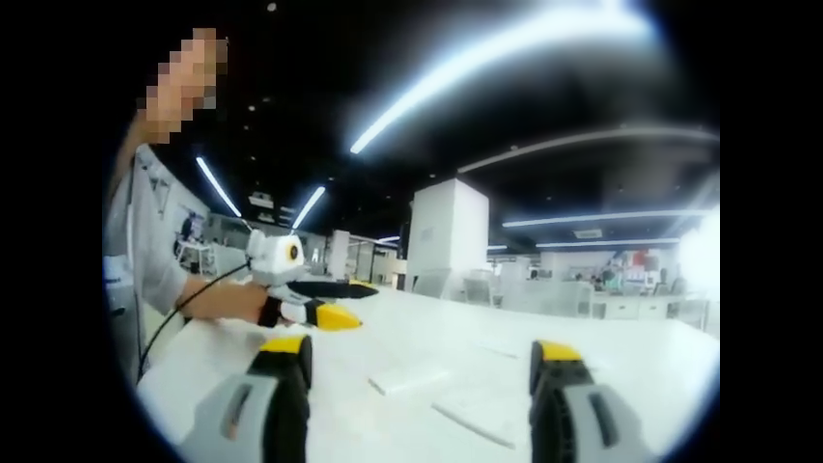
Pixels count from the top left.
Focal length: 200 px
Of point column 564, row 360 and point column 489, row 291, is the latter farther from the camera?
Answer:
Yes.
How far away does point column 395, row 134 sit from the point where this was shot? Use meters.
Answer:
Point column 395, row 134 sits about 2.53 m away.
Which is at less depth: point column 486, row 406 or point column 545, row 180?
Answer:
Point column 486, row 406 is nearer.
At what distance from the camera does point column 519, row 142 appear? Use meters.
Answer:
Roughly 2.31 m from the viewpoint.
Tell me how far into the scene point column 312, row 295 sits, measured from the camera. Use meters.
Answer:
Roughly 0.28 m from the viewpoint.
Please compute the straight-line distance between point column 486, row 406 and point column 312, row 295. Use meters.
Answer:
It's about 0.29 m.
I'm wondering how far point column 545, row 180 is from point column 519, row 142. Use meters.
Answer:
It comes to 1.07 m.
